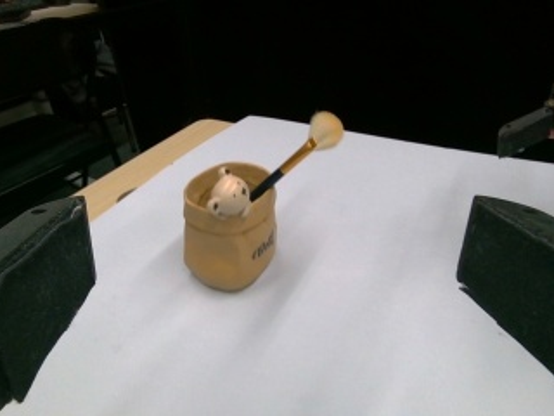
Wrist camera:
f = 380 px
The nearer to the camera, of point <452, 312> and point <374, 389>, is point <374, 389>.
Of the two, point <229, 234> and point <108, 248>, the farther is point <108, 248>.
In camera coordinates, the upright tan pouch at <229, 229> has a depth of 27.4cm.
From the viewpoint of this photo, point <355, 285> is 31.6cm away.
